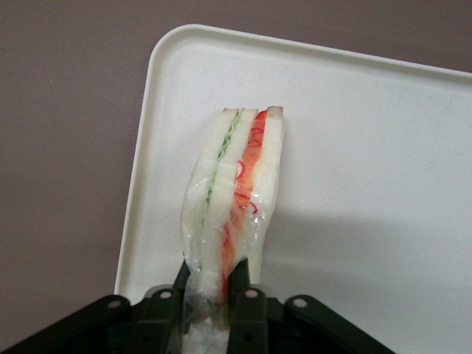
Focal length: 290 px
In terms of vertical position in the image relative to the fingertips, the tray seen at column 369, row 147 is further up.
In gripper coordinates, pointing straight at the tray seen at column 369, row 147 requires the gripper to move up.
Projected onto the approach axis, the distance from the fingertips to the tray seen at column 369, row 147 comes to 71 millimetres.
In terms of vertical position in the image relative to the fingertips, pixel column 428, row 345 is further down.
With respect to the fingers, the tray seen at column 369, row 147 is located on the right.
